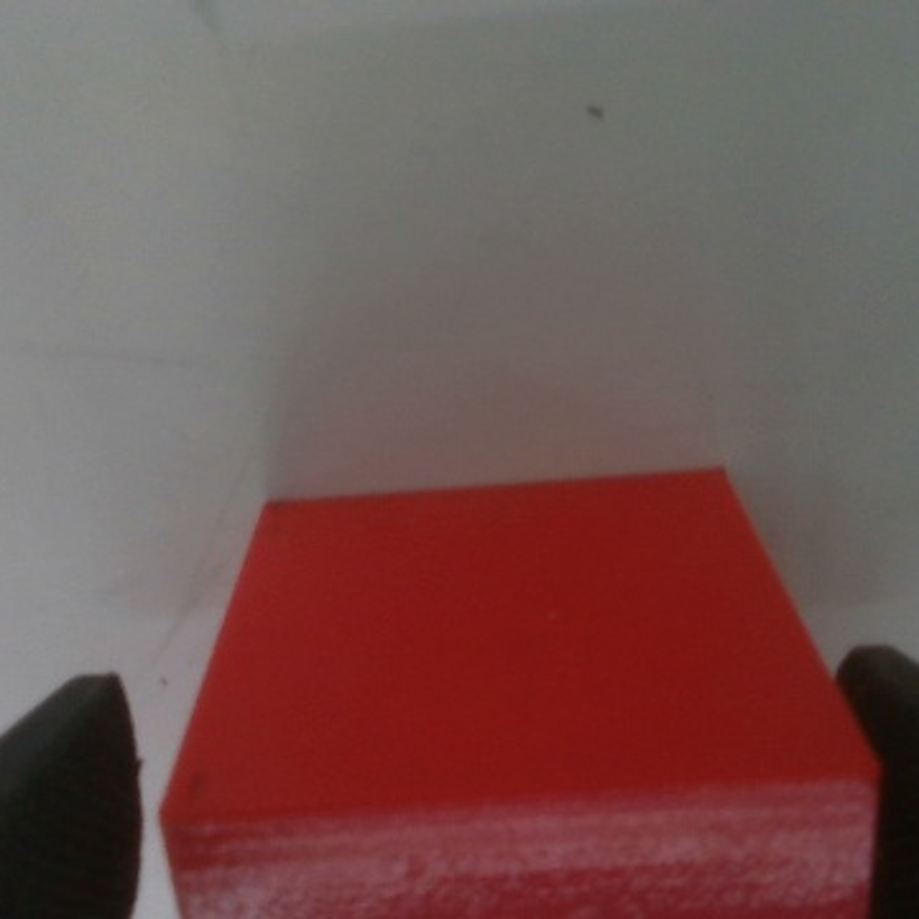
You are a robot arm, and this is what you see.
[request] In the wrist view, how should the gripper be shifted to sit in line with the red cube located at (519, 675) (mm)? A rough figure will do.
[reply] 1 millimetre to the right and 16 millimetres up
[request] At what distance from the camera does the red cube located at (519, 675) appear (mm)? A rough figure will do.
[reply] approximately 101 millimetres
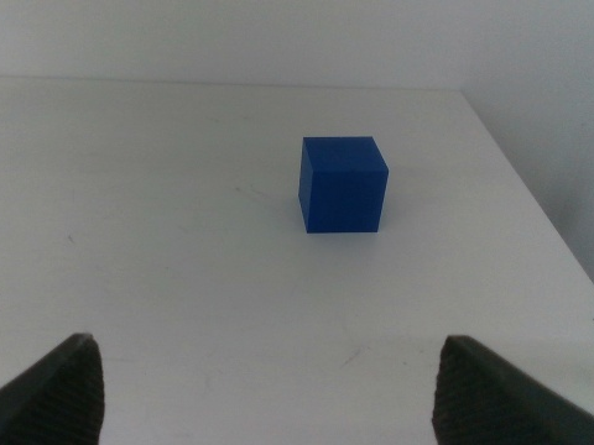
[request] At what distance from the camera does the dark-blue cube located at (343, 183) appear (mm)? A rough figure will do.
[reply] approximately 375 millimetres
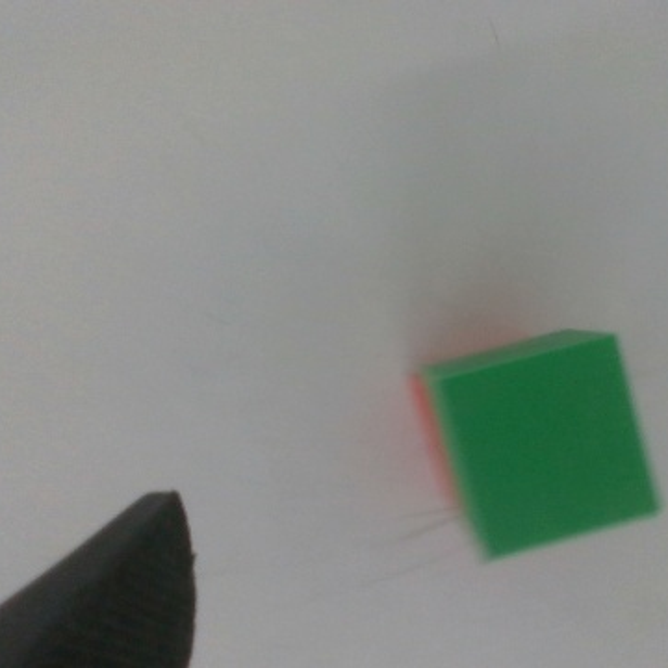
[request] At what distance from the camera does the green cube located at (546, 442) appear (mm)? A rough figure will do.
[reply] approximately 208 millimetres
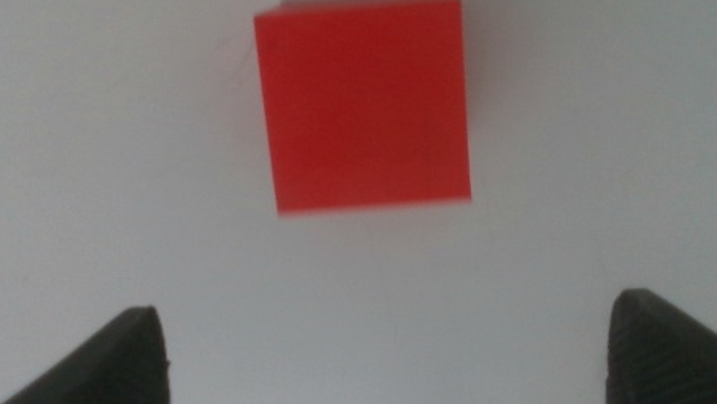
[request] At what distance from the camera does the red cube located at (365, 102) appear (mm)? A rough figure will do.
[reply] approximately 172 millimetres
